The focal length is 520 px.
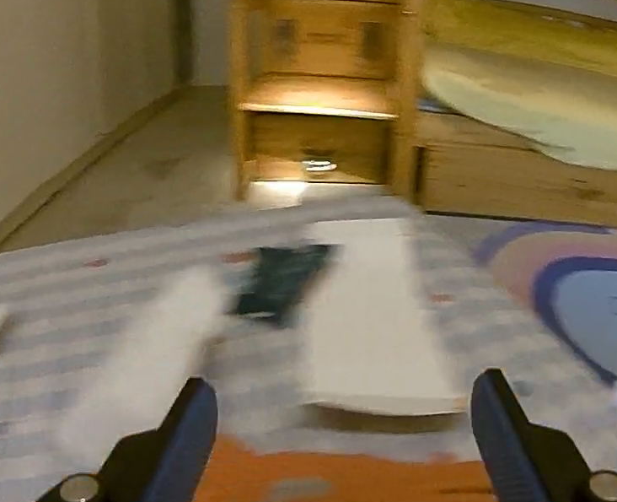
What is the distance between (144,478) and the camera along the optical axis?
3.12 inches

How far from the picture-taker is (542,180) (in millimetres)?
1296

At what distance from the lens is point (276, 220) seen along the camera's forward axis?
44.8 centimetres

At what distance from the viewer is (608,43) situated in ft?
6.642

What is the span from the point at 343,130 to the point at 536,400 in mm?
1263

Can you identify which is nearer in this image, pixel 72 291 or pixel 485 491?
pixel 485 491

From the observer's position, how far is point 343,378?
0.931ft

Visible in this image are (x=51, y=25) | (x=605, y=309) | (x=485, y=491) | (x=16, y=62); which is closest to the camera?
(x=485, y=491)

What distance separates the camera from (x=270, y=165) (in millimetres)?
1538

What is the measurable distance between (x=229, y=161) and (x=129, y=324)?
1451 millimetres

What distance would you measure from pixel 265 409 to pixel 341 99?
124.5cm

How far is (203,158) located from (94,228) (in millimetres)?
545

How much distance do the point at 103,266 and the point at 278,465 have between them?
0.238 meters

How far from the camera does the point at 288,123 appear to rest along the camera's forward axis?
146.1 cm

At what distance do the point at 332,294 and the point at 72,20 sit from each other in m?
1.547

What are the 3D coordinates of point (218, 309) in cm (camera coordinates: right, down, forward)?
(-6.0, 3.8, 34.0)

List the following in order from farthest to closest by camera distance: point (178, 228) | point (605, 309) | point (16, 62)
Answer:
point (16, 62)
point (605, 309)
point (178, 228)

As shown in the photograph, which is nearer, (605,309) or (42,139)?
(605,309)

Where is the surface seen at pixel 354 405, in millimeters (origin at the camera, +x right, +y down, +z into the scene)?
(23, 81, 263)

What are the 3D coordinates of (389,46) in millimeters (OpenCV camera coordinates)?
(247, -638, 1523)

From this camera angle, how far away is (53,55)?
4.498 ft

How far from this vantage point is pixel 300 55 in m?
1.564

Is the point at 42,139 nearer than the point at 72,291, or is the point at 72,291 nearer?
the point at 72,291
